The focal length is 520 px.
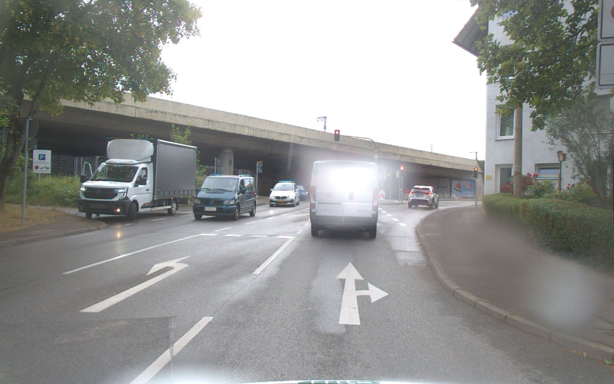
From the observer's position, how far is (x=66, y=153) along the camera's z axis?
6150 cm

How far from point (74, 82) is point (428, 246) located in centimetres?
1496

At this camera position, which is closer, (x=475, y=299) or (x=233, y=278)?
(x=475, y=299)

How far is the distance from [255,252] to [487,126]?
16924 millimetres

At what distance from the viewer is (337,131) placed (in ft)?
163

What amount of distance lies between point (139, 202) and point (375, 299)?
15349mm

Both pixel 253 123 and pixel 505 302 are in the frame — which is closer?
pixel 505 302

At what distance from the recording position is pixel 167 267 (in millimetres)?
9863

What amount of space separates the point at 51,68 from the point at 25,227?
5802mm

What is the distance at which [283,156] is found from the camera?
58.2m

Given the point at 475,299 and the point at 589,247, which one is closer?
the point at 475,299

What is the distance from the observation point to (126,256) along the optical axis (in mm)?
11316

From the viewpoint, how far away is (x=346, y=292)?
25.7 ft

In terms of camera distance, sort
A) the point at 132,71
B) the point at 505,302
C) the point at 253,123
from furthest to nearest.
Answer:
1. the point at 253,123
2. the point at 132,71
3. the point at 505,302

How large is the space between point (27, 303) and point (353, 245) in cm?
869

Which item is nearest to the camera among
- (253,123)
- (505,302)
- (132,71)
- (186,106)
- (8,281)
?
(505,302)

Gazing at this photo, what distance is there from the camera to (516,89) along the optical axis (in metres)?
11.2

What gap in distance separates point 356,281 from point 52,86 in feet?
60.0

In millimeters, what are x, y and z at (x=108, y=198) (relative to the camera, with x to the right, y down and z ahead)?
(-7750, 348, 19685)

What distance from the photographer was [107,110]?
39.5 m

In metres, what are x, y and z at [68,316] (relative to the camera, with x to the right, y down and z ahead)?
(-2.94, 1.46, 6.24)

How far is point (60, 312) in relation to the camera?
254 inches

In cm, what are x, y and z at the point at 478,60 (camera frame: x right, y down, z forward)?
(366, -267, 1132)
